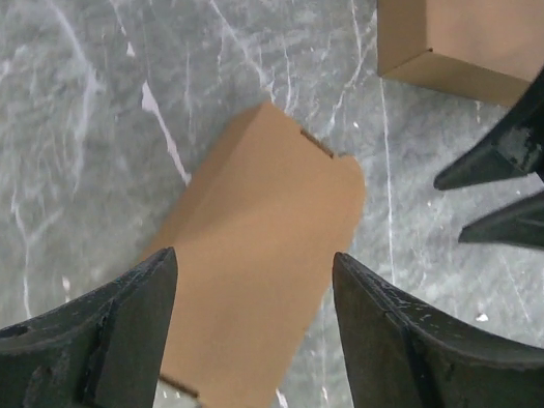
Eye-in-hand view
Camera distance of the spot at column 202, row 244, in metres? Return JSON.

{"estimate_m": 0.240}

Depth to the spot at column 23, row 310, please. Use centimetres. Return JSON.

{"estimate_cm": 24.2}

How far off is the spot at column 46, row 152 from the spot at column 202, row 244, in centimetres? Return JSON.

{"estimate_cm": 12.0}

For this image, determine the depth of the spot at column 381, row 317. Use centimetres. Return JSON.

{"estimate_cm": 9.4}

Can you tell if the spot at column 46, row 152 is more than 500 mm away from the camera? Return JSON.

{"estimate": false}

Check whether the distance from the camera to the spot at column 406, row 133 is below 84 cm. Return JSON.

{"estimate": true}

